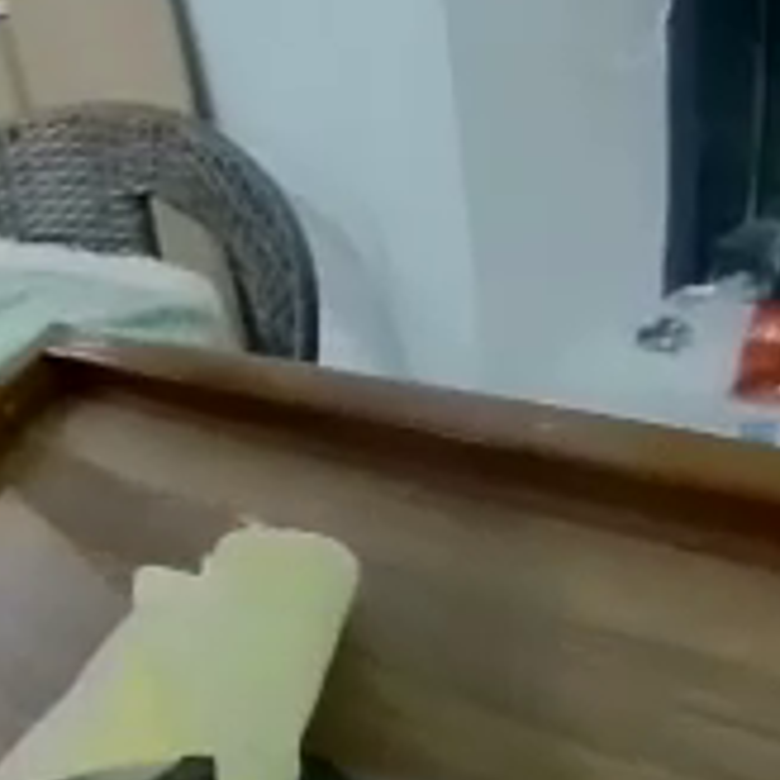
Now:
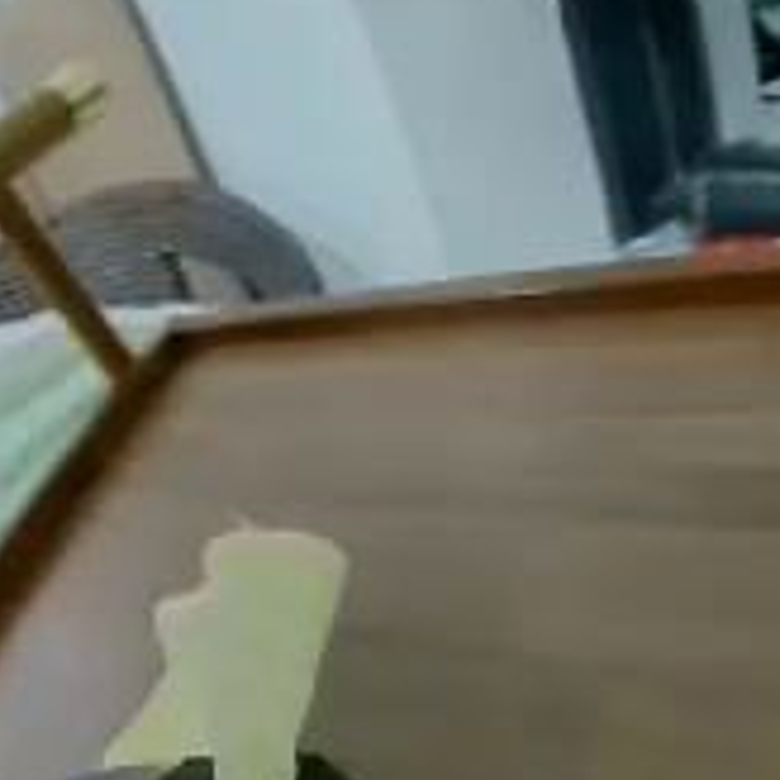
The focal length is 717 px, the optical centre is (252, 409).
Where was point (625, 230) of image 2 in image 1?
[683, 271]
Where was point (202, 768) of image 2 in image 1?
on the gripper
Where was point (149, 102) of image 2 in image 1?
[152, 12]
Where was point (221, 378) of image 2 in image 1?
[103, 458]
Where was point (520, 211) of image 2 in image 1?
[571, 229]
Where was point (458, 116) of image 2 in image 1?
[525, 97]
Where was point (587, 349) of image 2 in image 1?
[762, 631]
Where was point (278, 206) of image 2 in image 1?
[281, 167]
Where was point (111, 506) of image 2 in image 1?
out of view
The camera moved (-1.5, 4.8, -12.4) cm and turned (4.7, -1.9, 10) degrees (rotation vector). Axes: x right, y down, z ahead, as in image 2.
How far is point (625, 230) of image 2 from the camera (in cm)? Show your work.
Same point in image 1: (683, 271)
Lens distortion: too large to triangulate
Depth: about 70.8 cm
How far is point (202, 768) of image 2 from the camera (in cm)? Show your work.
Same point in image 1: it moves with the camera, so can't triangulate
Depth: about 10.6 cm
